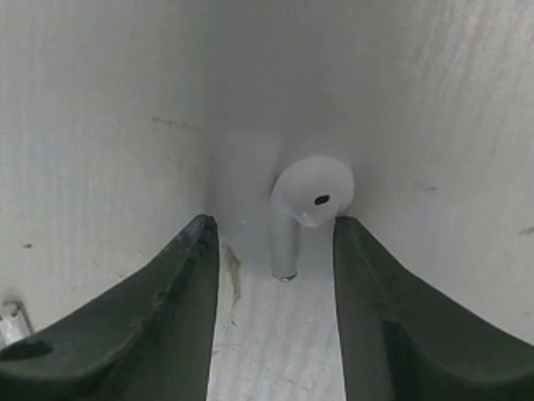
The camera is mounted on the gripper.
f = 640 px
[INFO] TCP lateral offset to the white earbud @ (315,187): 1 cm to the right.
